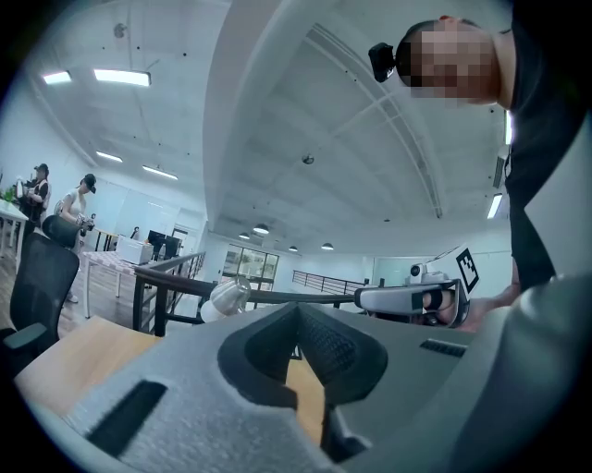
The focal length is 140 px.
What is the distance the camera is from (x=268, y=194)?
4.979m

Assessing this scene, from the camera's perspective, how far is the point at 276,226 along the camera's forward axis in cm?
800.5

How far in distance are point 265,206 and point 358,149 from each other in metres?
4.428

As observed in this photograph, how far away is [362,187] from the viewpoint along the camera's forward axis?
3.621 meters

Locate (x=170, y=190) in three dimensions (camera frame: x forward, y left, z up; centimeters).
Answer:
(389.0, 451.2, 158.2)

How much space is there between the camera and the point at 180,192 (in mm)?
4078

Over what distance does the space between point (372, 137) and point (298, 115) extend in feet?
4.631

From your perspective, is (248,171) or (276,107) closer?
(276,107)

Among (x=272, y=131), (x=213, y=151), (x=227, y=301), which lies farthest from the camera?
(x=272, y=131)

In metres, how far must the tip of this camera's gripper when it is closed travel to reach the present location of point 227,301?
0.157

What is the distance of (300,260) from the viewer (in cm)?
845.1

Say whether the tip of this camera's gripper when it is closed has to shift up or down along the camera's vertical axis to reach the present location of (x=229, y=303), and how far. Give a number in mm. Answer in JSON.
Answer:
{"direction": "down", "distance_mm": 57}

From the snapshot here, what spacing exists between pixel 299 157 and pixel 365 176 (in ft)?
5.718

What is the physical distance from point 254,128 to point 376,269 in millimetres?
6826

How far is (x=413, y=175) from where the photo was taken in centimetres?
261.1

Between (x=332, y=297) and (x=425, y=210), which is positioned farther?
(x=425, y=210)

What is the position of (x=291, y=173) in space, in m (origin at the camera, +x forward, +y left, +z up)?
(3.666, 0.130, 1.702)

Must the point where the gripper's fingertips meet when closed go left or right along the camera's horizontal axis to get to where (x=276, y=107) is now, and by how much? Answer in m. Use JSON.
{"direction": "left", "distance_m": 0.361}

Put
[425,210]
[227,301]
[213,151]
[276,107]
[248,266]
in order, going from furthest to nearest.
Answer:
[248,266], [425,210], [276,107], [213,151], [227,301]

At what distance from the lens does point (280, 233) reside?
8.568 m

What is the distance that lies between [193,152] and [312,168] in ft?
11.473

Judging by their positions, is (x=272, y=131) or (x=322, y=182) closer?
(x=272, y=131)

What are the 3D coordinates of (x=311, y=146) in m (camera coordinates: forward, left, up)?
(2.689, -0.314, 1.893)

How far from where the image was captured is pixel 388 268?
17.818 ft

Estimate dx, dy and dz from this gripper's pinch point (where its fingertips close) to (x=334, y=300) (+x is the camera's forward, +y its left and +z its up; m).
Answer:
(1.144, -0.358, -0.587)

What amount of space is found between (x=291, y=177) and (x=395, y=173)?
8.955 feet

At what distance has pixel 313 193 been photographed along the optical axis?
4455 mm
